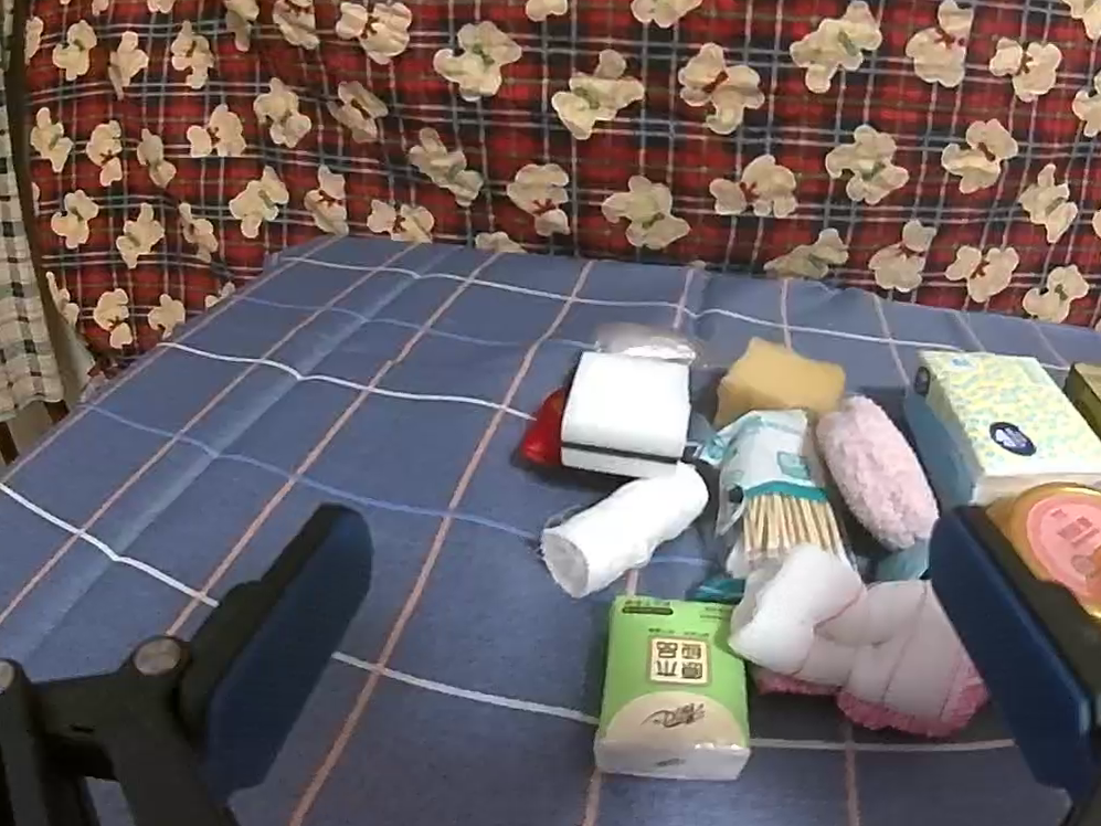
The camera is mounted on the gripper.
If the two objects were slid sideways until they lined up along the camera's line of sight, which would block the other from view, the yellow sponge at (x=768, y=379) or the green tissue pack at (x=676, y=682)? the green tissue pack
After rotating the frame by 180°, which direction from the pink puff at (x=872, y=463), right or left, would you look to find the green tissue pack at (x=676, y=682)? right
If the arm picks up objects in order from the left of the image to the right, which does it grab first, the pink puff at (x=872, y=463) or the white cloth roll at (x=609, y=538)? the white cloth roll
